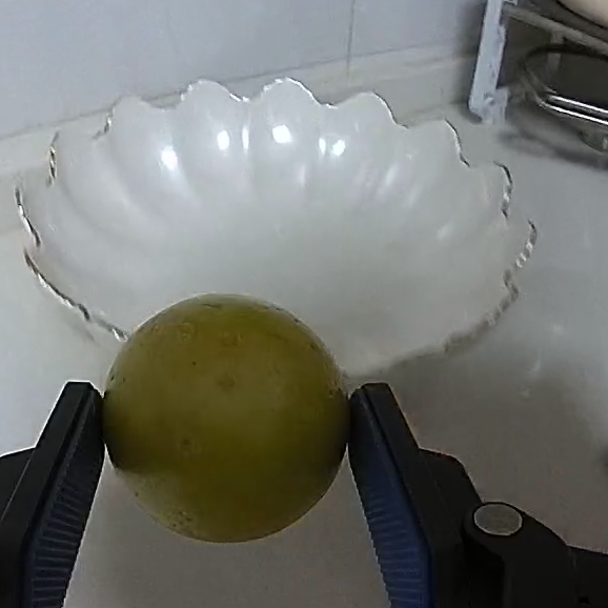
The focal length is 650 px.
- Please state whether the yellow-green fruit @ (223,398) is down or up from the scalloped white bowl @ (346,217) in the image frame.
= down
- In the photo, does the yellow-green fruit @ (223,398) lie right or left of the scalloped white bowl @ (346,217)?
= left
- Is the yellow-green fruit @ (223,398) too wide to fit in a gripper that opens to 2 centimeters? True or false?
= true
